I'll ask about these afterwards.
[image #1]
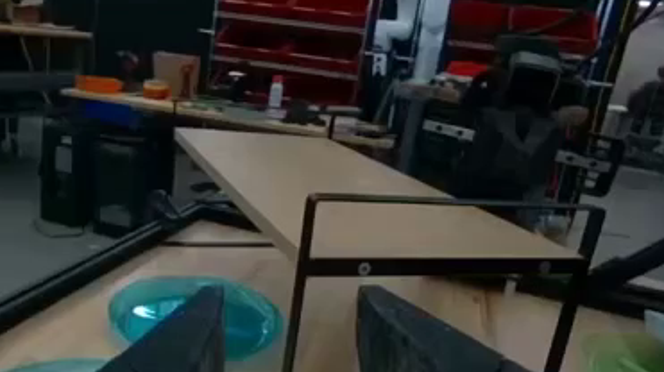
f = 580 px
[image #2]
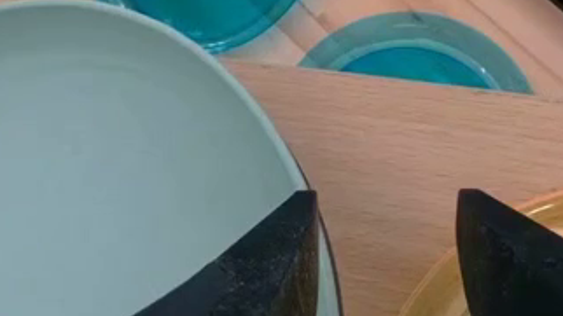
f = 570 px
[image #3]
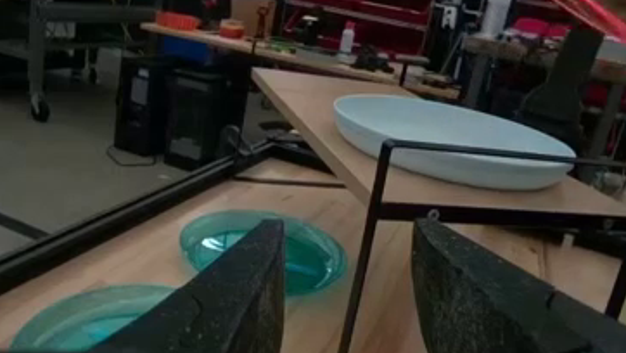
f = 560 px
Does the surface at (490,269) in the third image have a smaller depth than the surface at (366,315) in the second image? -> yes
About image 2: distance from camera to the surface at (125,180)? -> 19.0cm
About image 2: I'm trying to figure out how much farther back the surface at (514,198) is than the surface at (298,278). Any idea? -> 10.4cm
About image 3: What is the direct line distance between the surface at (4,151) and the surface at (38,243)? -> 270.9cm
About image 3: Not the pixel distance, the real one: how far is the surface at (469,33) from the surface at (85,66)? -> 308.1cm
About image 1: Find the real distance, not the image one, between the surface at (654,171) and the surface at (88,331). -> 493.0cm
